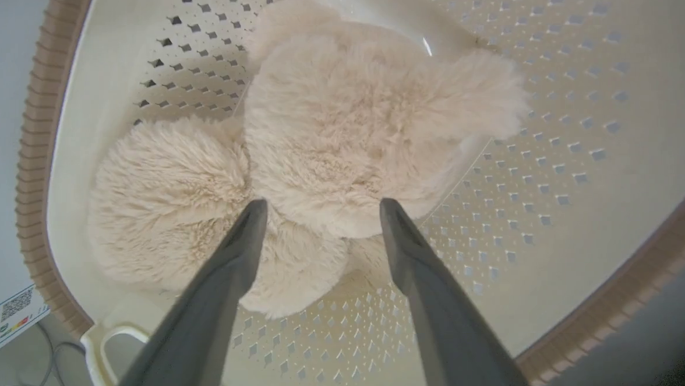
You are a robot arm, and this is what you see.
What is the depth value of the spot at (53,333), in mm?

around 418 millimetres

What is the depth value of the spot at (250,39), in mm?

around 195 millimetres

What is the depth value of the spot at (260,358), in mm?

around 198 millimetres

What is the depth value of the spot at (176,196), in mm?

around 153 millimetres

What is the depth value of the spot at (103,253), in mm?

around 164 millimetres

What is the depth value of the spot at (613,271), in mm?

around 104 millimetres

